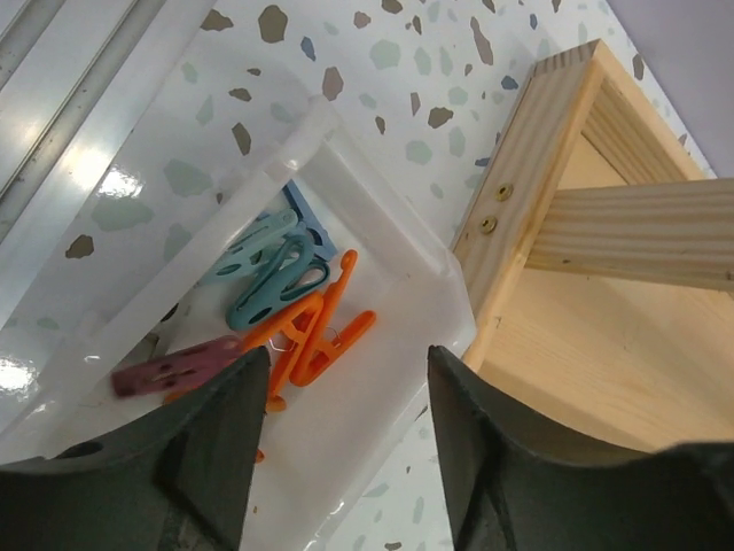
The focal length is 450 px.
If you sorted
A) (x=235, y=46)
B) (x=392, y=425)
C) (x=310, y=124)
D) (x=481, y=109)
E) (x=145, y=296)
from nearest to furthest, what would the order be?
1. (x=145, y=296)
2. (x=310, y=124)
3. (x=392, y=425)
4. (x=235, y=46)
5. (x=481, y=109)

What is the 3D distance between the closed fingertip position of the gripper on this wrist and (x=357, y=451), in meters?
0.066

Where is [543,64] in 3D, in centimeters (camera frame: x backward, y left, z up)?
(-30.3, -11.5, 14.6)

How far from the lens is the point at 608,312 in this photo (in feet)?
1.243

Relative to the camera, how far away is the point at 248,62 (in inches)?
8.64

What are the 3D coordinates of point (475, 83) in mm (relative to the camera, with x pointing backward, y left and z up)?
(-289, -66, 127)

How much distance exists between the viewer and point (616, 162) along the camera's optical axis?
0.348 meters

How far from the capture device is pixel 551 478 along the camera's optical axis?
52 millimetres

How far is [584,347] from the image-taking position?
1.207 ft

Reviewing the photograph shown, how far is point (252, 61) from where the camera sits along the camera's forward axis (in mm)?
221

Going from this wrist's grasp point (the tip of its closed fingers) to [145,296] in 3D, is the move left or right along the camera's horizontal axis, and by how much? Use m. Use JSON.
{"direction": "left", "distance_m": 0.064}

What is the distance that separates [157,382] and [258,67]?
160 mm

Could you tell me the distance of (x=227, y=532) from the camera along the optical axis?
0.101m

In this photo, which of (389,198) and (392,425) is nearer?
(392,425)

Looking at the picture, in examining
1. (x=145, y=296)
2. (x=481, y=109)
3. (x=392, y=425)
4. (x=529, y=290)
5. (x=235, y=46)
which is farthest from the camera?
(x=529, y=290)

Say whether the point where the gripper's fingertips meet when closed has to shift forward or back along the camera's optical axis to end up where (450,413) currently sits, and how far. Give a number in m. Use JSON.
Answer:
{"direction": "back", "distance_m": 0.039}

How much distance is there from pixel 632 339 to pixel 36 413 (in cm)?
42.9

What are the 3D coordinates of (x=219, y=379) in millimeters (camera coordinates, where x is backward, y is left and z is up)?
(-113, 39, -25)

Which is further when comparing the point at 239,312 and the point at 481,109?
the point at 481,109

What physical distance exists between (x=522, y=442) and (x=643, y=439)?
17.67 inches

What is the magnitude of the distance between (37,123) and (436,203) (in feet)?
0.685

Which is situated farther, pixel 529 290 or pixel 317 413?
pixel 529 290

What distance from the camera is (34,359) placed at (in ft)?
0.628

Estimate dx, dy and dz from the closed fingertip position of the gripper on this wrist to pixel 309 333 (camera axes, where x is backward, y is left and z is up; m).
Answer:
(-0.085, 0.026, -0.004)

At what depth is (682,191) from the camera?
0.199 meters

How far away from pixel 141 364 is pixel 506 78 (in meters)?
0.281

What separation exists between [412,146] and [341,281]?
3.80 inches
